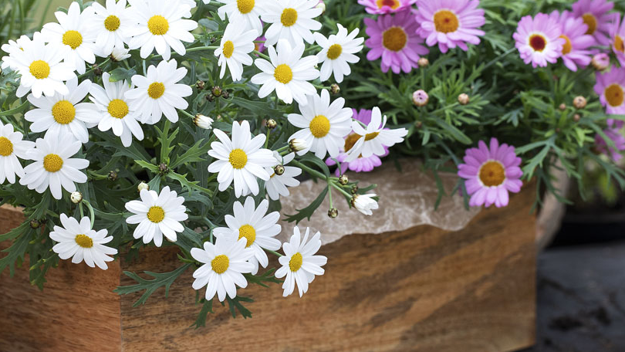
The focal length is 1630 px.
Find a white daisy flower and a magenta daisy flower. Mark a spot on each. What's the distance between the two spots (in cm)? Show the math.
White daisy flower: at (254, 230), depth ≈ 80.5 cm
Magenta daisy flower: at (449, 17), depth ≈ 91.8 cm
Difference across the image ≈ 15.6 cm
Depth difference = 91.8 - 80.5 = 11.3 cm
Total distance = √(difference across the image² + depth difference²) = √(15.6² + 11.3²) = 19.3 cm
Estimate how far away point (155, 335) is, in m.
0.86
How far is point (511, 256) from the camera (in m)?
1.04
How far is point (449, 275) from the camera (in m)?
1.00
